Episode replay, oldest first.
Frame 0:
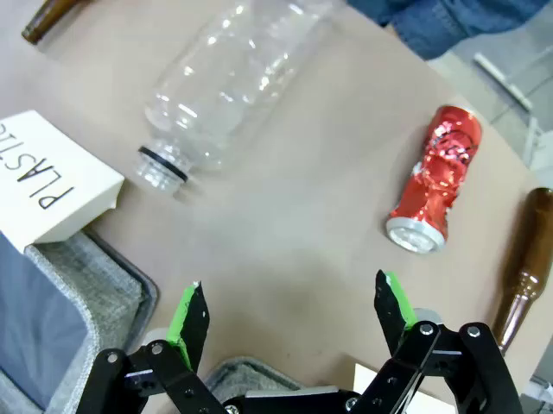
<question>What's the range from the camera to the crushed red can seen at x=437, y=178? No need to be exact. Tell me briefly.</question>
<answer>24 cm from the camera.</answer>
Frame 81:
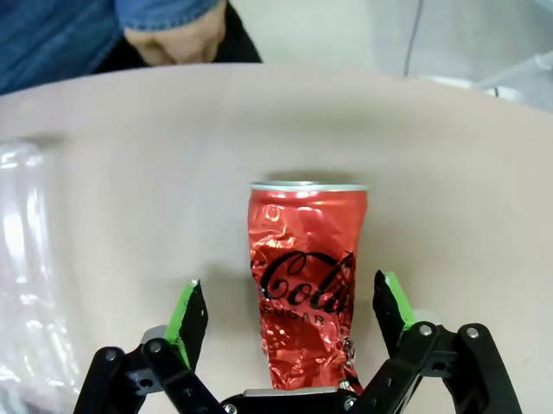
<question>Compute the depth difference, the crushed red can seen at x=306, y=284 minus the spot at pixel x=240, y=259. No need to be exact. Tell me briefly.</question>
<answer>Around -3 cm, I think.</answer>
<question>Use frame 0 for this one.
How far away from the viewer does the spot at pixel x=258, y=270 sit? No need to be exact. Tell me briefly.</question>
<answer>24 cm or so.</answer>
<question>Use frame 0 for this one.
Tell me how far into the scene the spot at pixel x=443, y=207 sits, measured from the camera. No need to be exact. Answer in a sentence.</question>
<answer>That's 23 cm.</answer>
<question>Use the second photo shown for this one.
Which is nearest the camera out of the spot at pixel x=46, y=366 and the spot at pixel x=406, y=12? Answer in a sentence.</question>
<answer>Pretty sure it's the spot at pixel x=46, y=366.</answer>
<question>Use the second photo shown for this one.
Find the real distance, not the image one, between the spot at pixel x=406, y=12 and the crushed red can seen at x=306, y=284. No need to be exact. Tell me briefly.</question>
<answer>approx 93 cm</answer>
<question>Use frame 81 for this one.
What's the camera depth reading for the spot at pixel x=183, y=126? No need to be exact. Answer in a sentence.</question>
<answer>It's 15 cm away.</answer>
